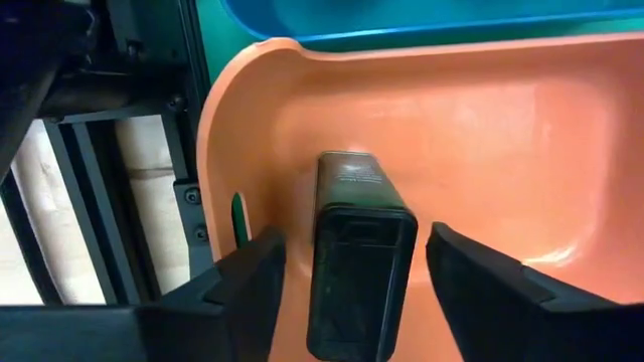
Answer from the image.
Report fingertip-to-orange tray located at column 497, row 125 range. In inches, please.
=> About 4.5 inches.
